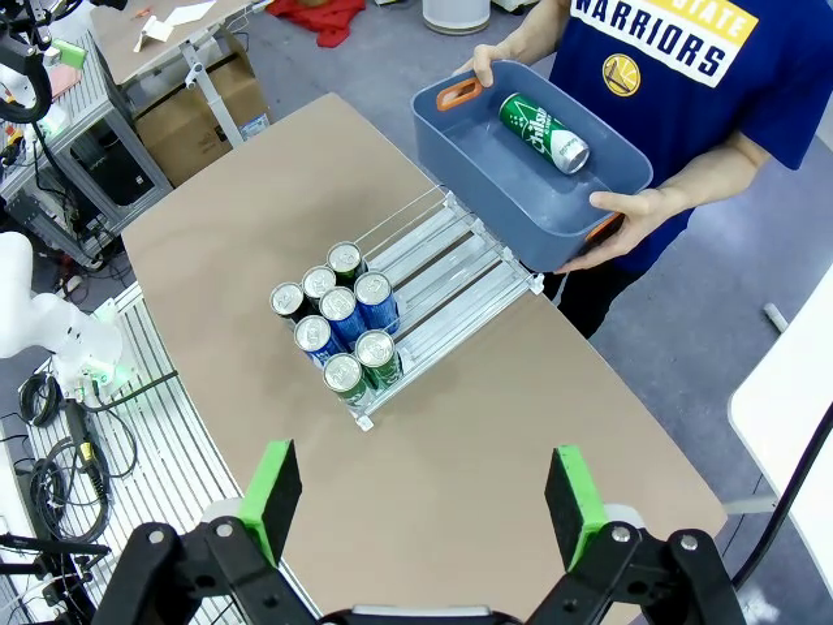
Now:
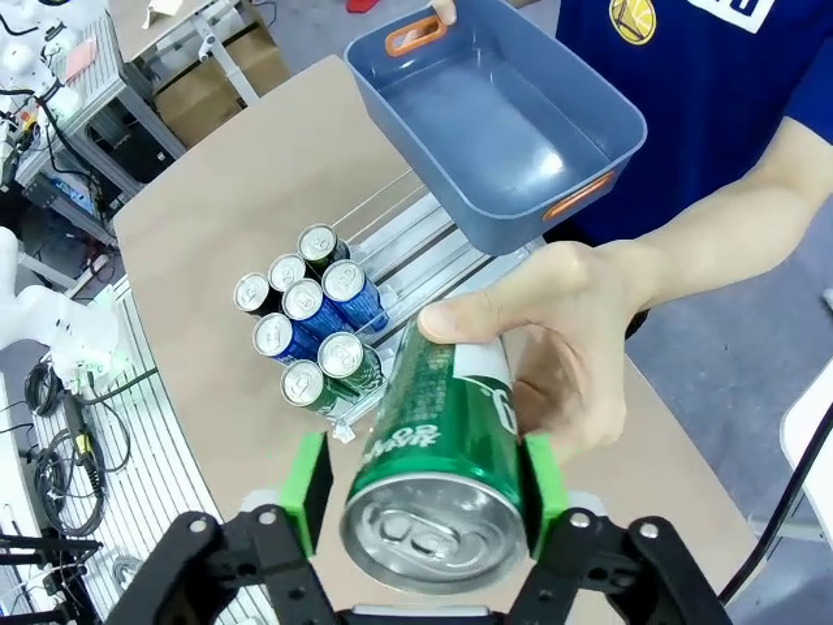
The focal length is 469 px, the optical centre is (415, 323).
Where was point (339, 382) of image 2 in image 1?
[369, 372]
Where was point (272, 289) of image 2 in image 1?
[306, 296]
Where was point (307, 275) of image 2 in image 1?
[338, 284]
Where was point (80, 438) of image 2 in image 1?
[84, 445]
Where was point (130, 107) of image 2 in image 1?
[116, 129]
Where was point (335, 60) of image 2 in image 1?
[335, 98]
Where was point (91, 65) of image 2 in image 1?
[77, 85]
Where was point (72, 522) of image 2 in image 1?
[73, 530]
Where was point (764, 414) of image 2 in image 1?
[713, 418]
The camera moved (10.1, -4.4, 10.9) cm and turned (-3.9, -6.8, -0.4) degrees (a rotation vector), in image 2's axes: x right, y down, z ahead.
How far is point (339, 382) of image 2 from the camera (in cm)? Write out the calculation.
In image 1: (369, 372)
Lens distortion: small
Without the rotation = (369, 372) rotated by (3.9, 6.8, 0.4) degrees = (425, 340)
Parallax in x = 425 − 339 = 86 px
Pixels from centre = 425 − 415 = 10 px
Depth = (focal length × move right − pixels from centre × move ahead) ÷ parallax = (469 × 10.1 − 10 × 10.9) ÷ 86 = (4736.9 − 109) ÷ 86 = 4627.9 ÷ 86 = 53.8 cm
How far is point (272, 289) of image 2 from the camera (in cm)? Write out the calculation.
In image 1: (306, 296)
Lens distortion: small
Without the rotation = (306, 296) rotated by (3.9, 6.8, 0.4) degrees = (363, 264)
Parallax in x = 363 − 272 = 91 px
Pixels from centre = 363 − 415 = -52 px
Depth = (focal length × move right − pixels from centre × move ahead) ÷ parallax = (469 × 10.1 − (-52) × 10.9) ÷ 91 = (4736.9 − (-566.8)) ÷ 91 = 5303.7 ÷ 91 = 58.3 cm
